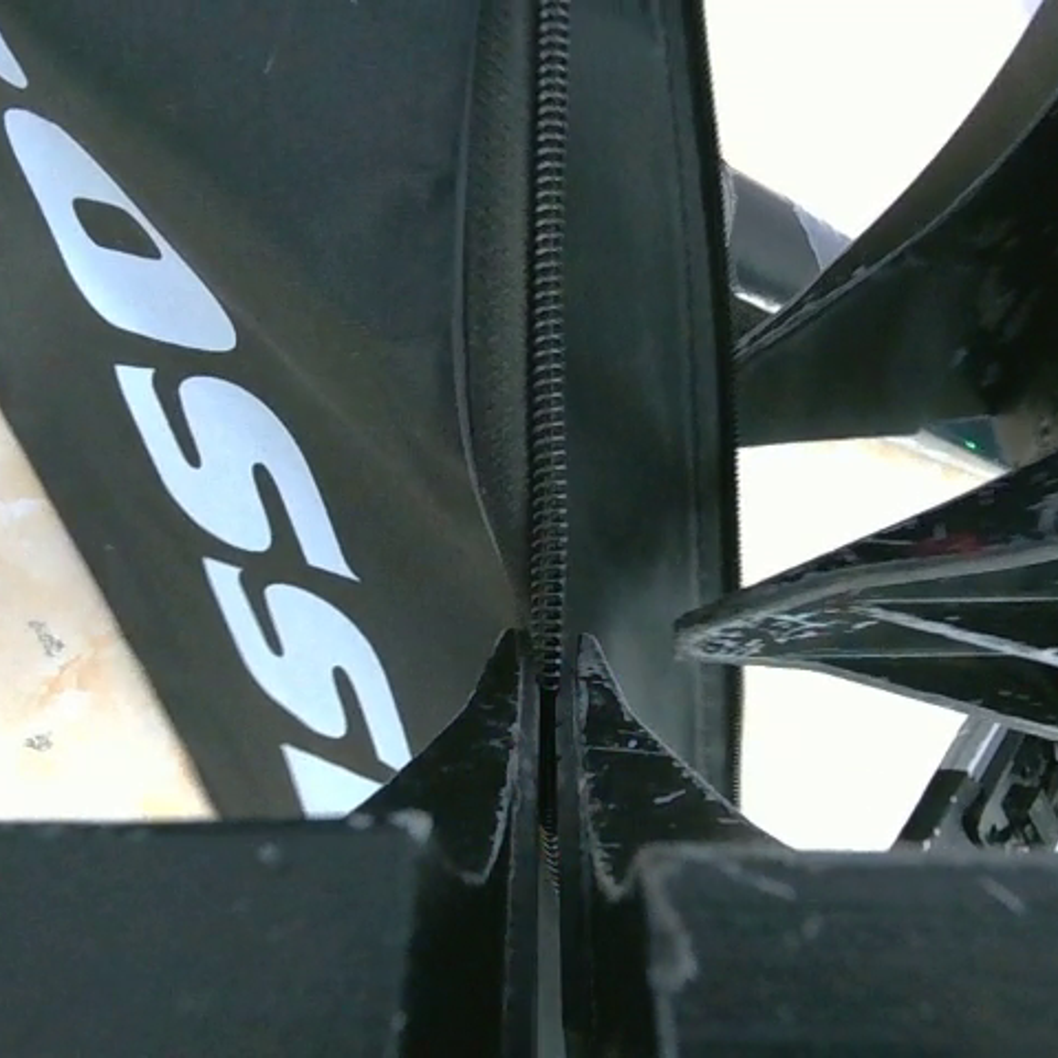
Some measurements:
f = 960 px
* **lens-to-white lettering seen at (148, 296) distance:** 9.3in.
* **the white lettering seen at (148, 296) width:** 0.9in.
